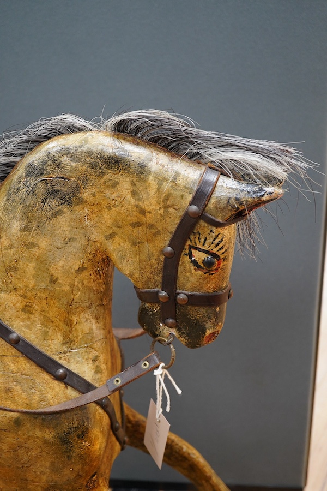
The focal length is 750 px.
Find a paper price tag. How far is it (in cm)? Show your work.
Position in the image: (156, 435)
Opposite edges: (151, 399), (159, 468)
Size in the image = √((159 - 151)² + (468 - 399)²) = 69 px
True size ≈ 8.2 cm
Depth = focal length × true size / size in the image = 750 × 8.2 / 69 = 89.1 cm
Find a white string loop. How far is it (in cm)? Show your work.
Position in the image: (162, 387)
Opposite edges: (159, 420), (164, 363)
Size in the image = √((164 - 159)² + (420 - 363)²) = 57 px
True size ≈ 6.4 cm
Depth = focal length × true size / size in the image = 750 × 6.4 / 57 = 84.2 cm
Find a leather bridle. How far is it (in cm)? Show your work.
Position in the image: (175, 255)
Opposite edges: (167, 325), (212, 168)
Size in the image = √((212 - 167)² + (325 - 168)²) = 163 px
True size ≈ 17.1 cm
Depth = focal length × true size / size in the image = 750 × 17.1 / 163 = 78.7 cm
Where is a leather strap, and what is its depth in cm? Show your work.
Position in the image: (183, 237)
Opposite edges: (162, 320), (209, 167)
Size in the image = √((209 - 162)² + (320 - 167)²) = 160 px
True size ≈ 16.4 cm
Depth = focal length × true size / size in the image = 750 × 16.4 / 160 = 76.9 cm
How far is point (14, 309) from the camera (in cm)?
80.0
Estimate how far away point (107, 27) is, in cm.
107.4
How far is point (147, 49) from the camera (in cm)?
107.9
